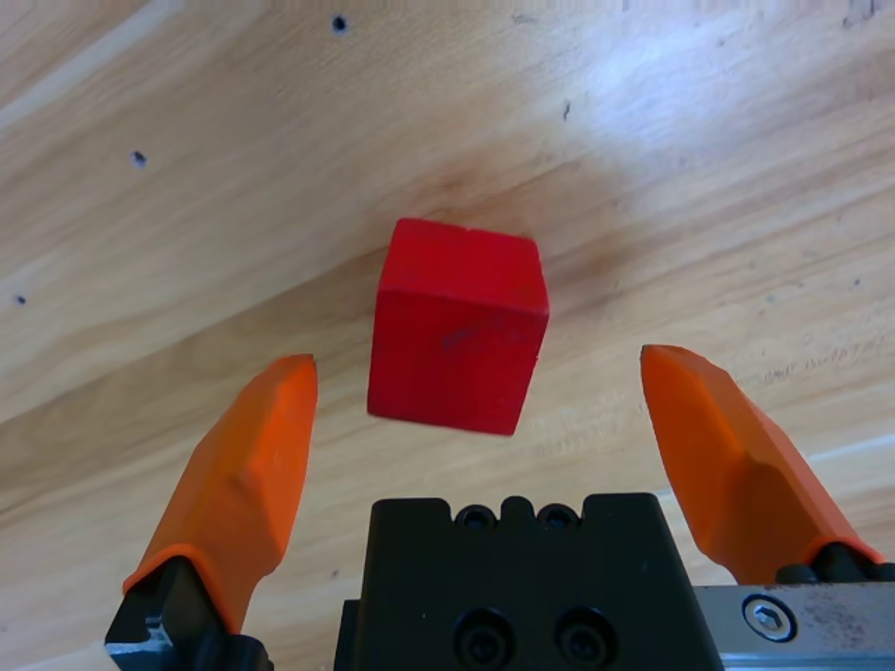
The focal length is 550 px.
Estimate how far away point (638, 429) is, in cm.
19.7
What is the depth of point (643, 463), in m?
0.206
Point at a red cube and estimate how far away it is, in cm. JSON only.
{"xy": [457, 325], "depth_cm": 12.7}
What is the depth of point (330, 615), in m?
0.277
